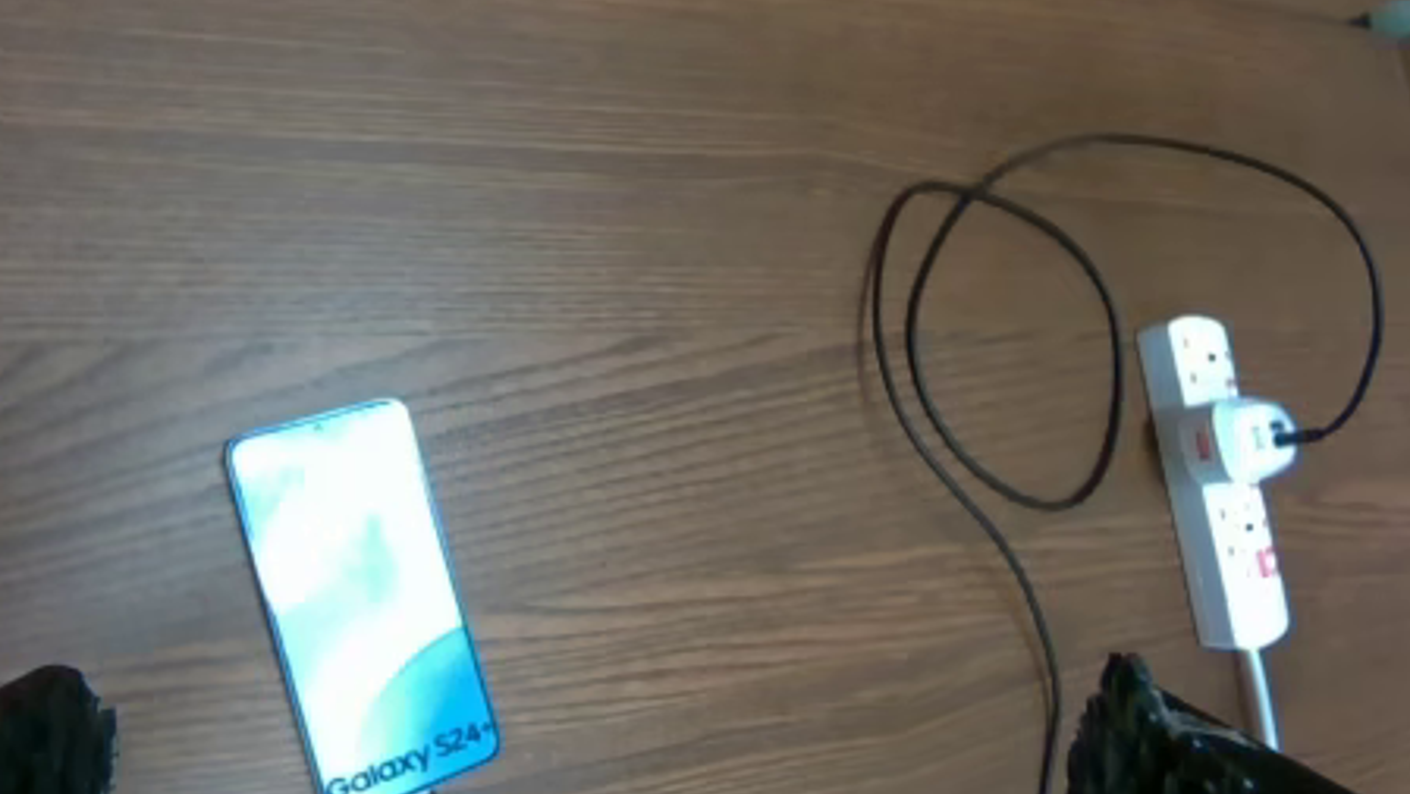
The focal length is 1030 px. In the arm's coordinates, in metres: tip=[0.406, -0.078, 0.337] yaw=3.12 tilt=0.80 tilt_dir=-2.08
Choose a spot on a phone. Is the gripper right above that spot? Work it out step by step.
Phone: pixel (337, 506)
Where the gripper would land: (218, 629)
Offset right in the image ≈ 0.041 m
Offset up in the image ≈ 0.050 m
Image right, in the arm's axes = (cos(yaw), sin(yaw)) = (cos(3.12), sin(3.12)) = (-1.000, 0.022)
Image up, in the arm's axes = (-sin(yaw), cos(yaw)) = (-0.022, -1.000)
Move = offset right × image right + offset up × image up = 0.041 × (-1.000, 0.022) + 0.050 × (-0.022, -1.000) = (-0.042, -0.049) m
Target = tip + move = (0.406, -0.078) + (-0.042, -0.049) = (0.364, -0.127) m
Length of the move = √((-0.042)² + (-0.049)²) = 0.065 m
Lined up (within 0.02 m)? 0.065 ≥ 0.02, so no
